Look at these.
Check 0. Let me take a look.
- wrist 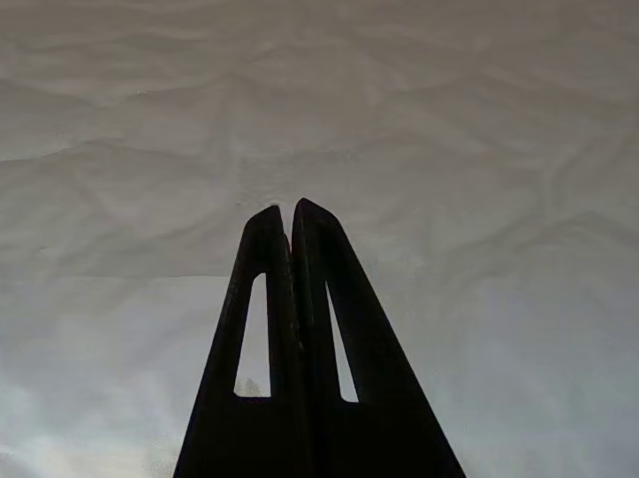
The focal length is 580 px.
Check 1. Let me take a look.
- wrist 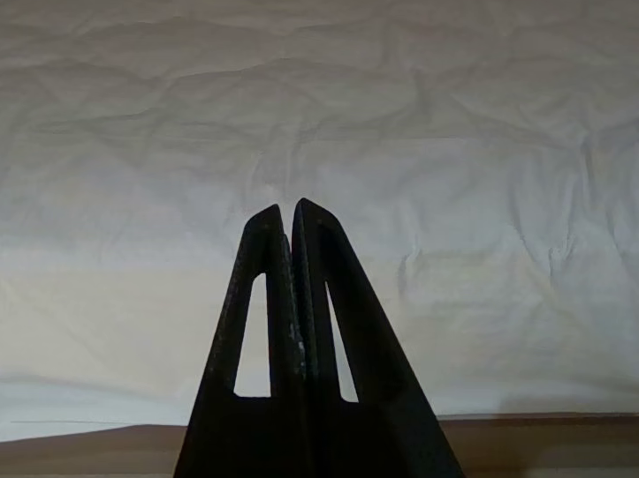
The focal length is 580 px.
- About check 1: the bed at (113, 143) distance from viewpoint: 0.557 metres.
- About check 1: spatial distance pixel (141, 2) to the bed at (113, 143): 0.395 metres.
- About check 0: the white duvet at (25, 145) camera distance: 0.556 metres.
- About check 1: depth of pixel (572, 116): 0.647 metres.
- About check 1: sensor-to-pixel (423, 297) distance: 0.548 metres.
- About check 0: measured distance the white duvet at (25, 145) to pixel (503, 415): 0.499 metres.
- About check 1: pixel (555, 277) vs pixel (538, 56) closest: Pixel (555, 277).
